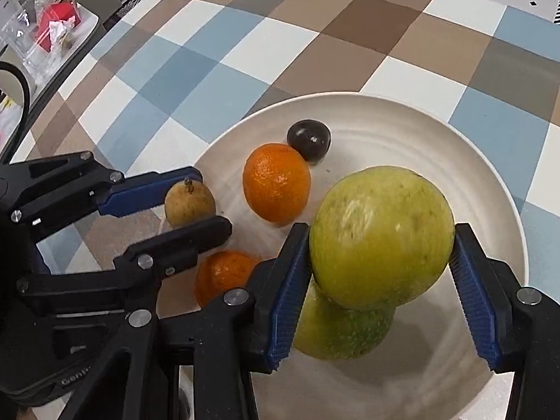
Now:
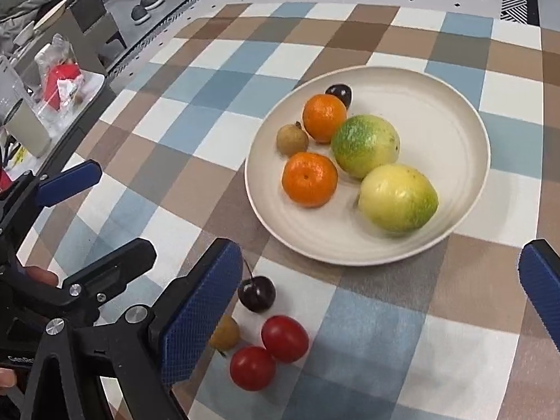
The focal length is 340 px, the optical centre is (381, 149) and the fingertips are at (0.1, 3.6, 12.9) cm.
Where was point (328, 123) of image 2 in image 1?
[274, 205]
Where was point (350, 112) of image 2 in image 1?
[323, 170]
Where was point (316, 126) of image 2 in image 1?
[258, 202]
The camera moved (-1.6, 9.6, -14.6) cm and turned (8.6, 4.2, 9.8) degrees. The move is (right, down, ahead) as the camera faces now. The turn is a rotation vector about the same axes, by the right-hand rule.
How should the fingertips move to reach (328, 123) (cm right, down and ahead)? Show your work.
Match in image 1: (274, 205)
Lens distortion: small
Corrected for the turn = (274, 205) rotated by (-8.6, -4.2, -9.8) degrees = (257, 282)
Disparity in y = 282 − 123 = 159 px
Pixels from centre = 282 − 149 = 133 px
Depth = (focal length × move down − pixels from centre × move ahead) ÷ disparity = (340 × 9.6 − 133 × (-14.6)) ÷ 159 = (3264 − (-1941.8)) ÷ 159 = 5205.8 ÷ 159 = 32.7 cm
Right of the camera = (x − centre x) × depth ÷ focal length = (328 − 381) × 32.7 ÷ 340 = -5.1 cm
Down from the camera = (y − centre y) × depth ÷ focal length = (123 − 149) × 32.7 ÷ 340 = -2.5 cm
From the fingertips = (right, down, depth) − fingertips = (-5.1, -2.5, 32.7) − (0.1, 3.6, 12.9) = (-5.2, -6.1, 19.8) cm
Between the fingers? no
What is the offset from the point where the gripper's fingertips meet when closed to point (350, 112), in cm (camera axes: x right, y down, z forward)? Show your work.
Match in image 1: (323, 170)
Lens distortion: small
Corrected for the turn = (323, 170) rotated by (-8.6, -4.2, -9.8) degrees = (304, 235)
Disparity in y = 235 − 112 = 123 px
Pixels from centre = 235 − 149 = 86 px
Depth = (focal length × move down − pixels from centre × move ahead) ÷ disparity = (340 × 9.6 − 86 × (-14.6)) ÷ 123 = (3264 − (-1255.6)) ÷ 123 = 4519.6 ÷ 123 = 36.7 cm
Right of the camera = (x − centre x) × depth ÷ focal length = (350 − 381) × 36.7 ÷ 340 = -3.3 cm
Down from the camera = (y − centre y) × depth ÷ focal length = (112 − 149) × 36.7 ÷ 340 = -4.0 cm
From the fingertips = (right, down, depth) − fingertips = (-3.3, -4.0, 36.7) − (0.1, 3.6, 12.9) = (-3.4, -7.6, 23.8) cm
Between the fingers? no
